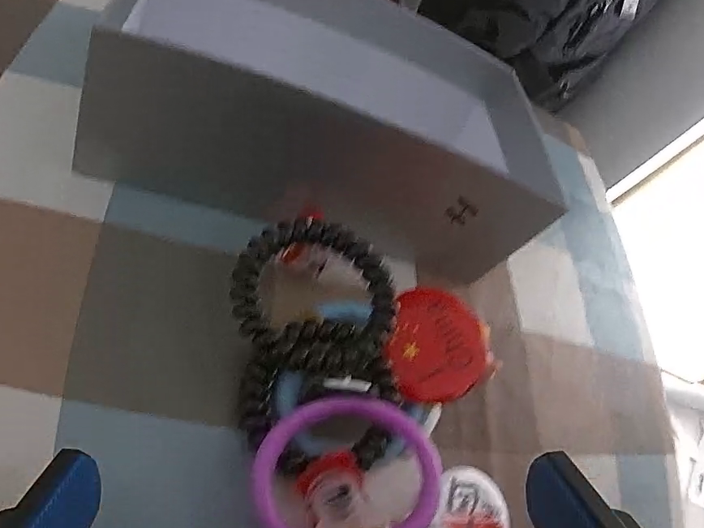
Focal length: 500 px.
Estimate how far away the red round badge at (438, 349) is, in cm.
17.2
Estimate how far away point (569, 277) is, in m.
0.266
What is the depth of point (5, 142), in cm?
14.8
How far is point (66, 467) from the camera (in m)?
0.092
